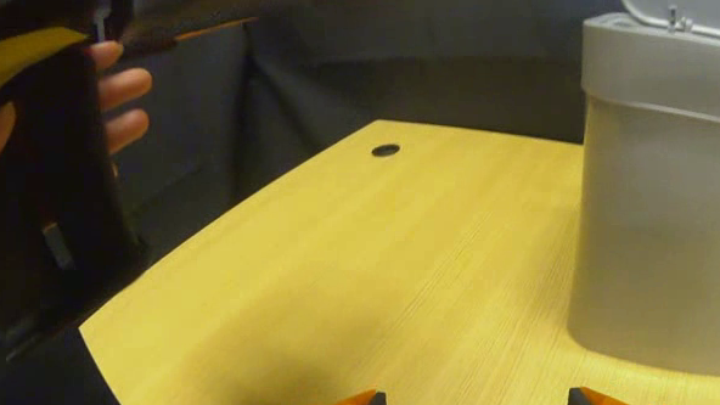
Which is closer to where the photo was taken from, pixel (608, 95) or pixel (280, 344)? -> Pixel (608, 95).
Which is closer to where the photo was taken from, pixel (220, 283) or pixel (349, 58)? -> Pixel (220, 283).
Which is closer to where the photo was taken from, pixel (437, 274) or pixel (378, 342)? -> Pixel (378, 342).
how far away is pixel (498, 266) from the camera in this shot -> 36.2 centimetres.
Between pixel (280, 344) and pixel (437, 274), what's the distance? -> 17.6 centimetres.
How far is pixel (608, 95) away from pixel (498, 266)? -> 25.5 centimetres.
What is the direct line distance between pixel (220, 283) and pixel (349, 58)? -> 58.5 centimetres.
